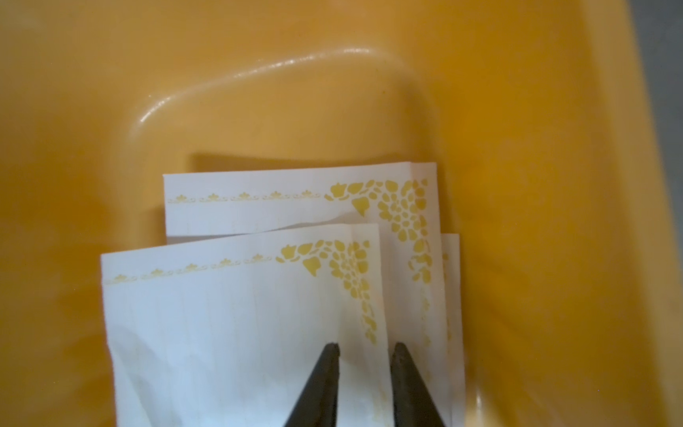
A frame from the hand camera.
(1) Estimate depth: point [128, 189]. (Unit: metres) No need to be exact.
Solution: ~0.11 metres
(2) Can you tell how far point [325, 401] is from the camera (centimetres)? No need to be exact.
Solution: ~7 centimetres
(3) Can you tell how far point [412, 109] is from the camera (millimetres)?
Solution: ~98 millimetres
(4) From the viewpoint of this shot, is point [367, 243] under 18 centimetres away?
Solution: Yes
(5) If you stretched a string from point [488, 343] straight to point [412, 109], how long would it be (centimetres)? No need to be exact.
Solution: ~8 centimetres
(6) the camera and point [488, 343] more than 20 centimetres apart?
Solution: No
